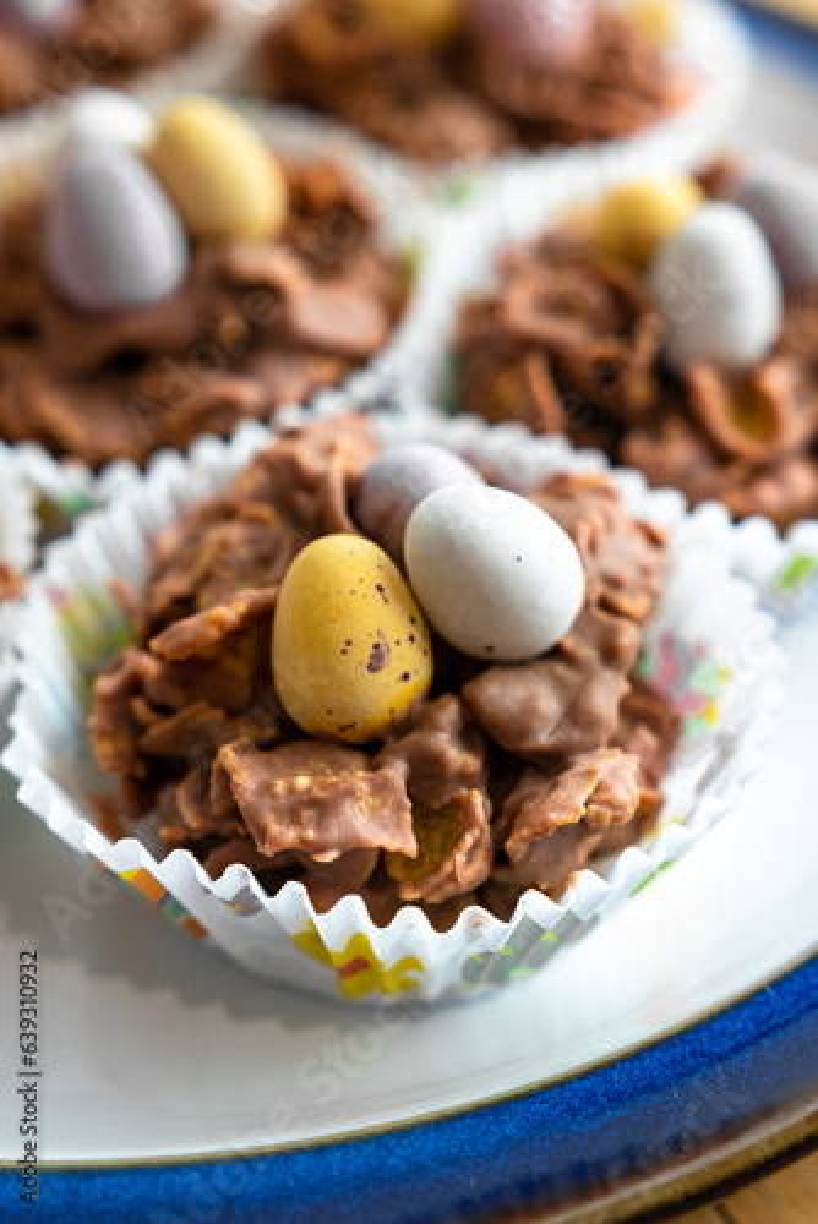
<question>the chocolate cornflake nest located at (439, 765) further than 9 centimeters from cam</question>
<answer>yes</answer>
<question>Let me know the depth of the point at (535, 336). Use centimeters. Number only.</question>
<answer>26.7</answer>
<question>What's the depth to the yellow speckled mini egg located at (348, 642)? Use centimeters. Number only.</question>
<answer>20.2</answer>
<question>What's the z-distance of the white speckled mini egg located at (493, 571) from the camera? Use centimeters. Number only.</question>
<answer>20.3</answer>
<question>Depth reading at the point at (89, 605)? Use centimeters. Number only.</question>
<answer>24.2</answer>
